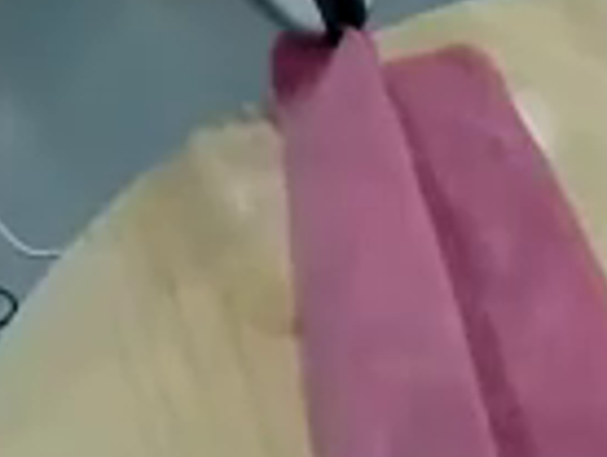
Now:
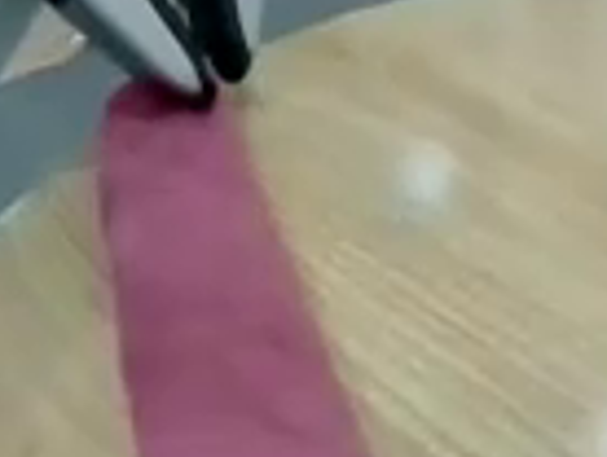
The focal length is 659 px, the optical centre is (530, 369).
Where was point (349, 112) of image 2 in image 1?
[593, 70]
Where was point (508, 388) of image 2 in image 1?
out of view
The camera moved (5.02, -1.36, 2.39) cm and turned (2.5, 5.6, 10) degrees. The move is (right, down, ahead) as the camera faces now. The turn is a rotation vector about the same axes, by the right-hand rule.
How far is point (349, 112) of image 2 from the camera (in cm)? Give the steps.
In image 1: (593, 70)
Lens distortion: too large to triangulate
Estimated depth ~ 24.4 cm
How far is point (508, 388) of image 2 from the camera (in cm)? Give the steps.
In image 1: out of view, so can't triangulate
Estimated depth ~ 16.7 cm
